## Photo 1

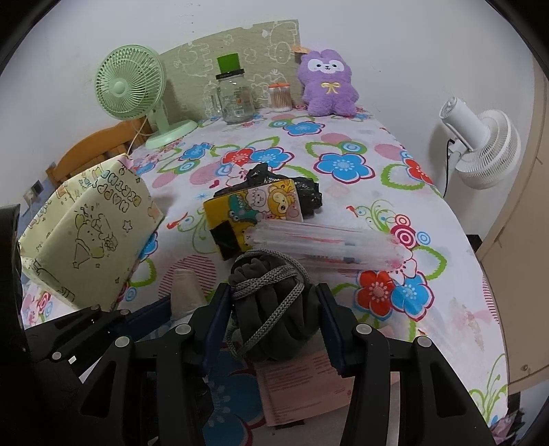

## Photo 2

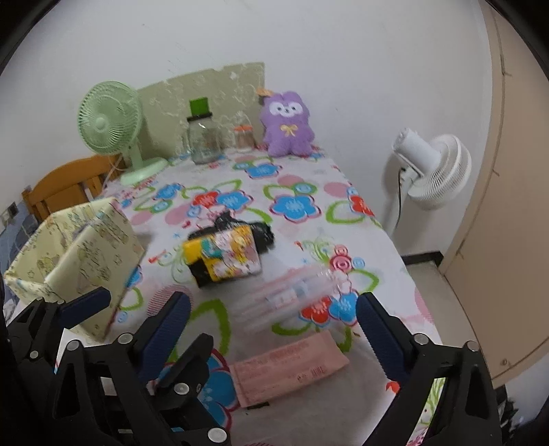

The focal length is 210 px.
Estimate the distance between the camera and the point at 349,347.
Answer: I'd estimate 157mm.
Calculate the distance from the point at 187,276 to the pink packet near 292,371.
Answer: Close to 161mm.
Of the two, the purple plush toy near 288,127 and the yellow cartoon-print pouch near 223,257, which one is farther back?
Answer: I think the purple plush toy.
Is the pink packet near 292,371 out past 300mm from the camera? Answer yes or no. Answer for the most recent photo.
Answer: no
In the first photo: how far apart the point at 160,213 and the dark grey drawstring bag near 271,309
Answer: Approximately 203mm.
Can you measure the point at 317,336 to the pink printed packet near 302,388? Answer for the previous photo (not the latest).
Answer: They're about 34mm apart.
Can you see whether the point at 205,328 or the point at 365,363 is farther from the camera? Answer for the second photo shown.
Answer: The point at 205,328, it's more distant.
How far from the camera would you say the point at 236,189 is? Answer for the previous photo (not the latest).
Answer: Maybe 194mm.
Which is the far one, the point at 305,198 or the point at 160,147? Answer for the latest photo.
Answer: The point at 160,147 is deeper.
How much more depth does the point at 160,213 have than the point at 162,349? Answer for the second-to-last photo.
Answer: Close to 172mm.
